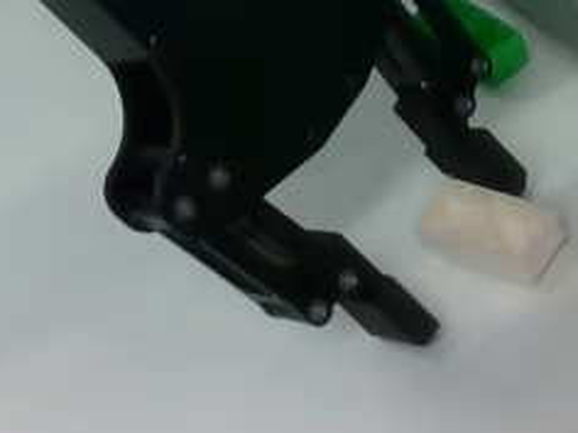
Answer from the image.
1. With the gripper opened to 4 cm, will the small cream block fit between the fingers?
Yes.
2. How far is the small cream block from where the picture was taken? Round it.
Depth: 34 cm.
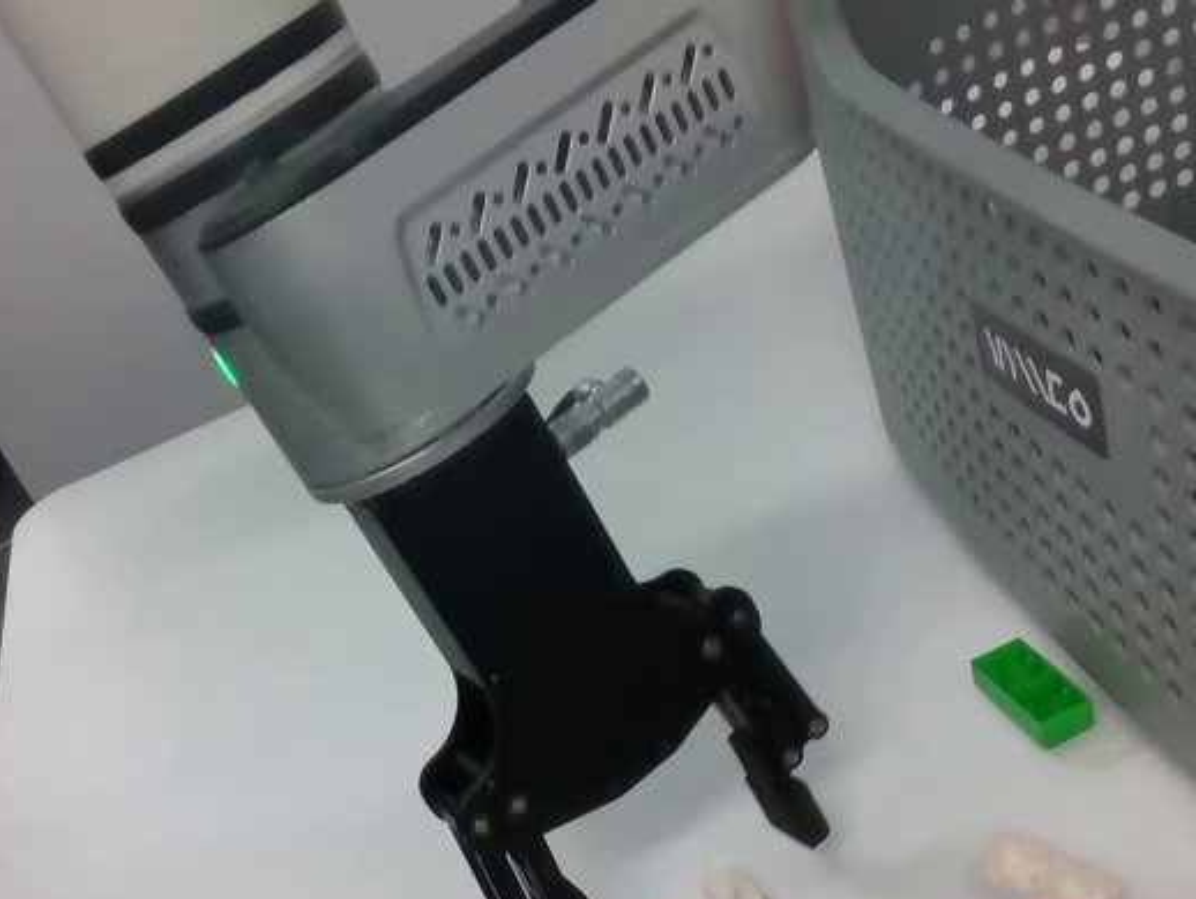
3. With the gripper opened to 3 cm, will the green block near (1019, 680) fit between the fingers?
Yes.
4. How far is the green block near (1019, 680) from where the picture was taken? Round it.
Depth: 38 cm.
